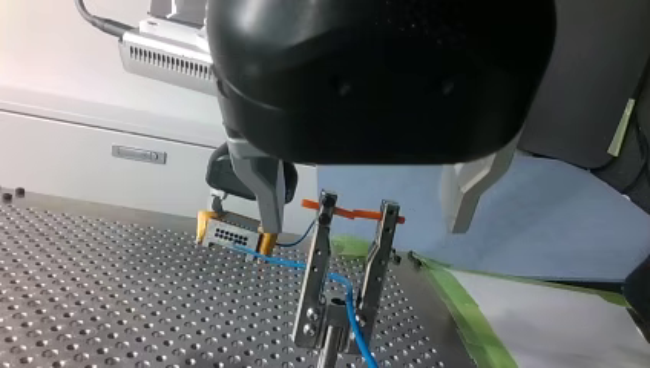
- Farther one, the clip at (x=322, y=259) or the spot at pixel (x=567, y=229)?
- The spot at pixel (x=567, y=229) sits farther back.
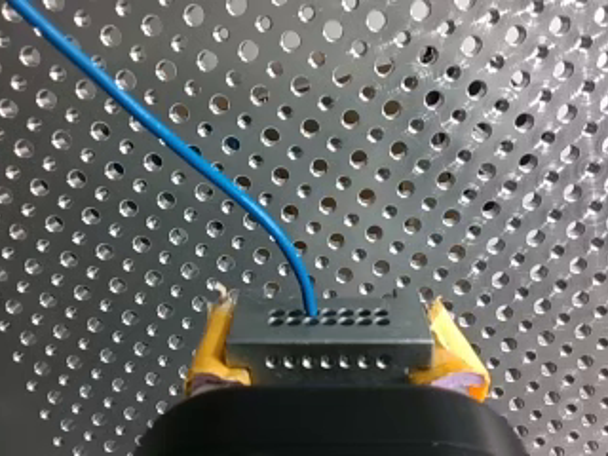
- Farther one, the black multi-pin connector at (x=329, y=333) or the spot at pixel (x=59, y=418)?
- The spot at pixel (x=59, y=418) sits farther back.
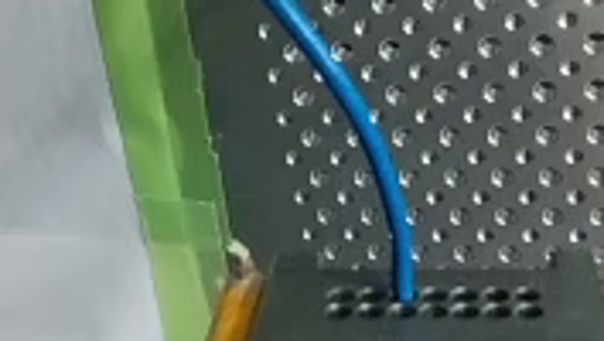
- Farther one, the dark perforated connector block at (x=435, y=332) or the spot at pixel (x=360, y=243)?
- The spot at pixel (x=360, y=243) sits farther back.
